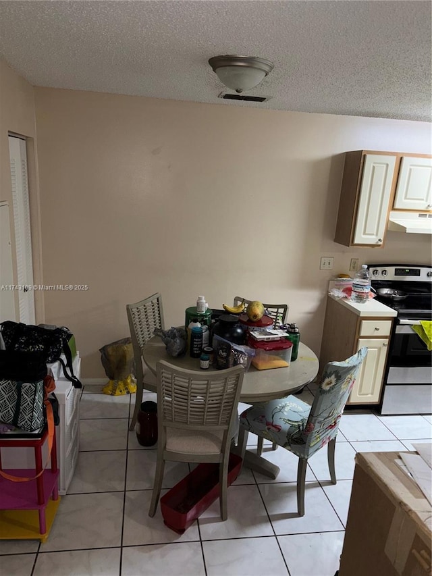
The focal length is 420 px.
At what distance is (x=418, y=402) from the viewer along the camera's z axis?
11.3 ft

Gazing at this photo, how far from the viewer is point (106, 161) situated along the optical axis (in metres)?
3.19

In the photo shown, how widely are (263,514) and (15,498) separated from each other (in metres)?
1.28

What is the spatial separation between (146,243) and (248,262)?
0.87m

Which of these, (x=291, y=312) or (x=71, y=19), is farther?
(x=291, y=312)

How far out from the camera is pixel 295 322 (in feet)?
12.4

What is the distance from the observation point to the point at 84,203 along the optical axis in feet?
10.6

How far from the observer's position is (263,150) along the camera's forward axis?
3.35 meters

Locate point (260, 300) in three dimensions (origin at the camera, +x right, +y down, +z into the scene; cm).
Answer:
(38, 11, 363)

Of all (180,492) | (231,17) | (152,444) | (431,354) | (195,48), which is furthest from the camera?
(431,354)

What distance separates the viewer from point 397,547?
42.8 inches

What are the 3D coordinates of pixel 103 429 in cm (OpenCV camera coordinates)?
(-80, 100, 298)

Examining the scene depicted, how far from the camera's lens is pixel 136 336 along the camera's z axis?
2.88 meters

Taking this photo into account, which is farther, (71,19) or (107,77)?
(107,77)

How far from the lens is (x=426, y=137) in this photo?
3.51m

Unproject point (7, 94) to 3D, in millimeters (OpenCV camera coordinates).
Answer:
(-1213, -1121, 2438)

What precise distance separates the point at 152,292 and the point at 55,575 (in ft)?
6.71

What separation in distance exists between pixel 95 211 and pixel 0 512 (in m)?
2.08

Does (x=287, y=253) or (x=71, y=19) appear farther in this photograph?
(x=287, y=253)

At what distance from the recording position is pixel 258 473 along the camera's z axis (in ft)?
8.63

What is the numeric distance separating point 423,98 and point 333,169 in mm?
944

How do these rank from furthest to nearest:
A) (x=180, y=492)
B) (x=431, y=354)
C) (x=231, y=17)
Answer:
1. (x=431, y=354)
2. (x=180, y=492)
3. (x=231, y=17)

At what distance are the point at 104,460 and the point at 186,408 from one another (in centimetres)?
98
